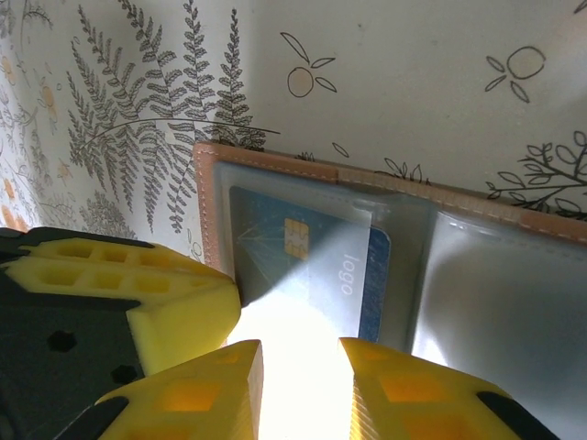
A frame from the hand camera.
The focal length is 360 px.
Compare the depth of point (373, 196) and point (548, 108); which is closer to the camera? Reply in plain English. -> Of point (373, 196) and point (548, 108), nearest the camera position is point (548, 108).
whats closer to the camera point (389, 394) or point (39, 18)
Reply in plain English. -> In this photo, of point (389, 394) and point (39, 18), the one closer to the camera is point (389, 394).
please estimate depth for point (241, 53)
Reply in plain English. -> The estimated depth of point (241, 53) from the camera is 106 mm.
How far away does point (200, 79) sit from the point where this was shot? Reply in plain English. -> Looking through the camera, point (200, 79) is about 120 mm away.
